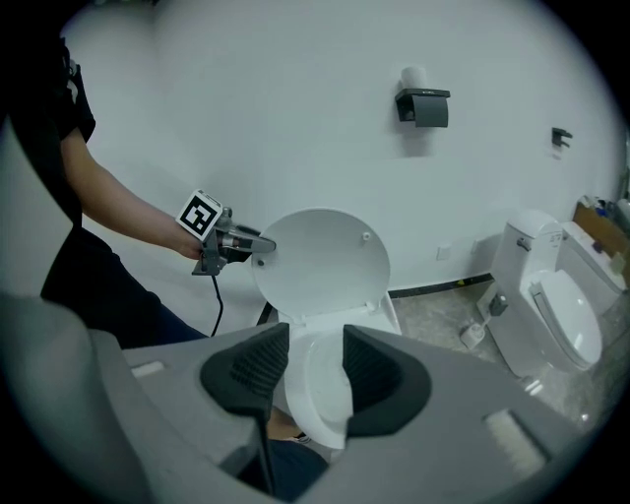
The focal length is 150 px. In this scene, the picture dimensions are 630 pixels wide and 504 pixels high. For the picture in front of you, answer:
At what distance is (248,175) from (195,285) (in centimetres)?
62.7

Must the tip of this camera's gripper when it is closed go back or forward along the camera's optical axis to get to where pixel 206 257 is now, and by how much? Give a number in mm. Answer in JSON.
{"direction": "forward", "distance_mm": 144}

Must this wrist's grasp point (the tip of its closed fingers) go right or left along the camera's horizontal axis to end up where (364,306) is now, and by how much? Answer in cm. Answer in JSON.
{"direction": "right", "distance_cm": 18.1}

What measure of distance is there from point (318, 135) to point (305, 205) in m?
0.309

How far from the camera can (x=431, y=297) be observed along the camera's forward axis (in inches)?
33.61

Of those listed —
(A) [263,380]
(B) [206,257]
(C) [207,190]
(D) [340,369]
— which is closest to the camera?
(A) [263,380]

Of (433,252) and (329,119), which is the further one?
(433,252)

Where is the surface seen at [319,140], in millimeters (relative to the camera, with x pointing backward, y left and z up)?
(-511, -14, 441)

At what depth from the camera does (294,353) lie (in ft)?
1.421

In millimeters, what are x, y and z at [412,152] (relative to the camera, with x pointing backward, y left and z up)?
(-470, -391, 399)

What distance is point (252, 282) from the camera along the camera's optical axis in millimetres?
1083

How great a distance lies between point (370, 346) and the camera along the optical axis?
7.3 cm

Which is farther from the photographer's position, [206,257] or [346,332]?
[206,257]

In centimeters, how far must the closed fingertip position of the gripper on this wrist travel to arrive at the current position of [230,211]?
29.1

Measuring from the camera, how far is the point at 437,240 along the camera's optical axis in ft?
2.177

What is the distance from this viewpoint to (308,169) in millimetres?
588

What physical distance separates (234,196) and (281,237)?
57.6cm

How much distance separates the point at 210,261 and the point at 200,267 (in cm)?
3.1

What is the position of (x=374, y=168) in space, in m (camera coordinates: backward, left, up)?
(-0.542, -0.241, 0.338)

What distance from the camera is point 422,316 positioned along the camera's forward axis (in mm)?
779

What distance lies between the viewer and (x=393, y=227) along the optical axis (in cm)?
67.5

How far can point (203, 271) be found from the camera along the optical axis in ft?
0.849

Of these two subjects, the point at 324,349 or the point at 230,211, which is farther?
the point at 324,349

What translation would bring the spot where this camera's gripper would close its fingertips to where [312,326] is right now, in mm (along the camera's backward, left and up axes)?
(-379, 4, -210)

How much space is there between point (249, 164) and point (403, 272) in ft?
3.321

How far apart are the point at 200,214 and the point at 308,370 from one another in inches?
19.36

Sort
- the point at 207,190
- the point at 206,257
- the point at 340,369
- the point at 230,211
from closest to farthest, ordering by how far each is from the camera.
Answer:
the point at 206,257
the point at 230,211
the point at 340,369
the point at 207,190
